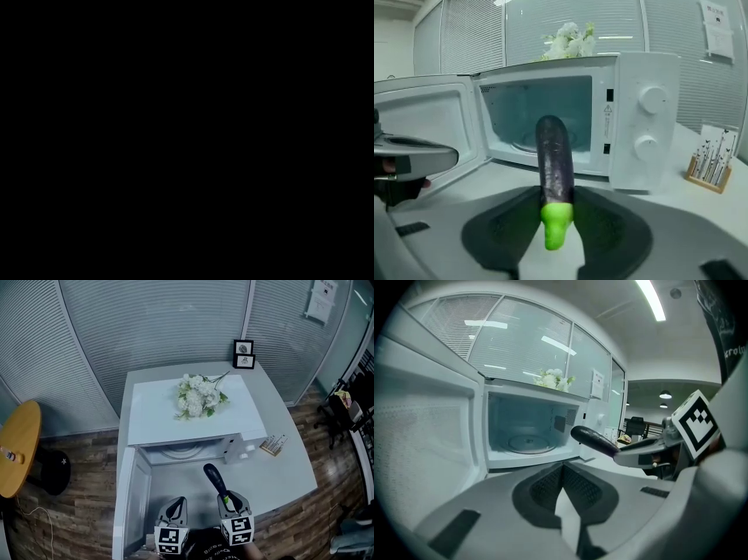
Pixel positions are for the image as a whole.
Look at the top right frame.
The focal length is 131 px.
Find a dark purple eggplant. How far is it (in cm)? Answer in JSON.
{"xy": [555, 161], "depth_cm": 12.0}
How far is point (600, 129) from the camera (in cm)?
24.2
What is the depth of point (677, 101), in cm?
15.7
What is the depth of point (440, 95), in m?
0.229
